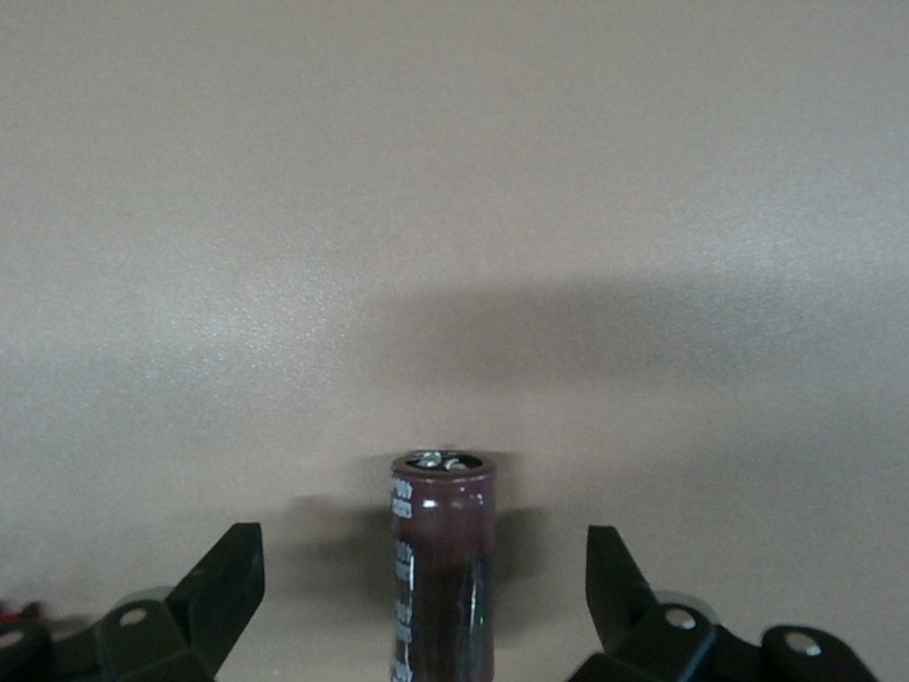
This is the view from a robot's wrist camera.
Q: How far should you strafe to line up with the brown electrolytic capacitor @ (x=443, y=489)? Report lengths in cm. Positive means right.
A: 0.6
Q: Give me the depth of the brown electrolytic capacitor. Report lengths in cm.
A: 14.0
